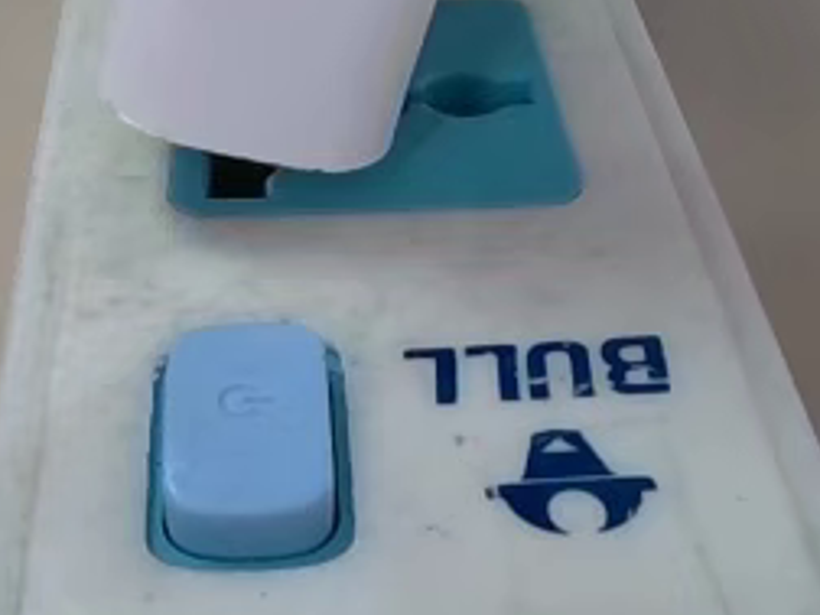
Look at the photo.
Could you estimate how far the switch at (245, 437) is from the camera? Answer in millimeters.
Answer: 79
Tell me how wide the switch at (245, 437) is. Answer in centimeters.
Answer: 1.1
